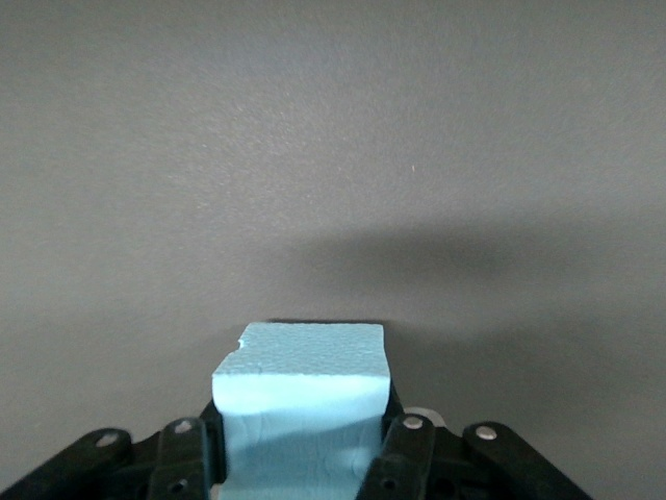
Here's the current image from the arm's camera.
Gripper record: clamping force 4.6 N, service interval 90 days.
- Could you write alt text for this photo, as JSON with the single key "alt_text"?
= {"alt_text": "A pale blue block held between two black gripper fingers against a plain grey background"}
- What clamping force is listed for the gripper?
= 4.6 N
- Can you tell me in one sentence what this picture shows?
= A black robotic gripper holds a pale blue, foam-like block above a plain grey surface.
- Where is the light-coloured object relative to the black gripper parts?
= Between the gripper's two fingers
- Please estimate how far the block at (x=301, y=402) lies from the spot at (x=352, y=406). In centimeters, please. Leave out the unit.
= 1.6
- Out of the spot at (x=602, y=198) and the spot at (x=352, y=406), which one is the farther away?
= spot at (x=602, y=198)
